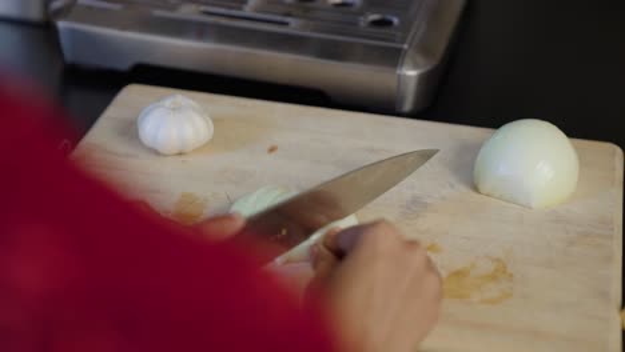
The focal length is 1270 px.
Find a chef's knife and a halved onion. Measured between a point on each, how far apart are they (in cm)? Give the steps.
Chef's knife: at (326, 203), depth ≈ 98.0 cm
Halved onion: at (528, 164), depth ≈ 106.0 cm
Difference in the image plane ≈ 17.1 cm
Depth difference = 106.0 − 98.0 = 8.0 cm
Total distance = √(difference in the image plane² + depth difference²) = √(17.1² + 8.0²) = 18.9 cm
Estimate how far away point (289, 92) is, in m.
1.254
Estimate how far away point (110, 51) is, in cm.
126.3
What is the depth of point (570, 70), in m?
1.313
